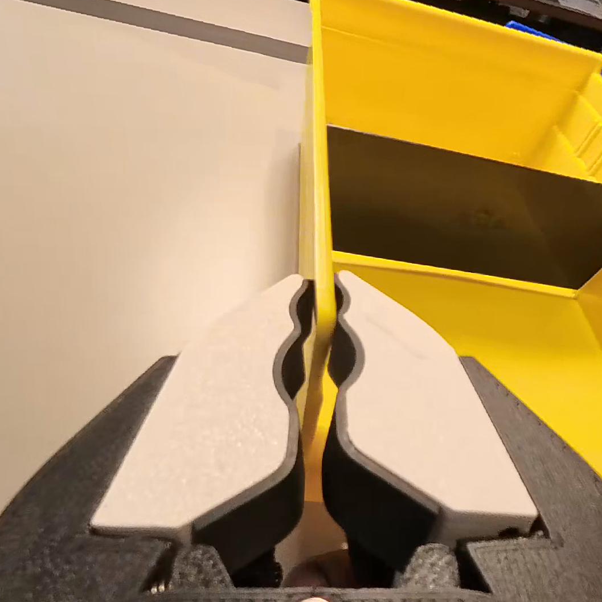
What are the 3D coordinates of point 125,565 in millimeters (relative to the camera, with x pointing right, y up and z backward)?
(-23, -34, -60)

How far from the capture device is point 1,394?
18.4 cm

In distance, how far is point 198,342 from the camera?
10.0 centimetres

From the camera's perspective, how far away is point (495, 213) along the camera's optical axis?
0.806 feet

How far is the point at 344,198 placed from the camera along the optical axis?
241 millimetres

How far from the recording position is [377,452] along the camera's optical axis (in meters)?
0.07

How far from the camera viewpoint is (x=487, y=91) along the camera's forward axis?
32.8 cm

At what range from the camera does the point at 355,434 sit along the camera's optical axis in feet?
0.25

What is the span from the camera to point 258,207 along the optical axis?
0.29m

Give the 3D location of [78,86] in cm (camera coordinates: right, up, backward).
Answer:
(-15.9, 15.4, -34.3)

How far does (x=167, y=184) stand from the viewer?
0.952ft

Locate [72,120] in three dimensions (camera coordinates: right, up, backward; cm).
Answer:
(-14.9, 11.8, -31.3)
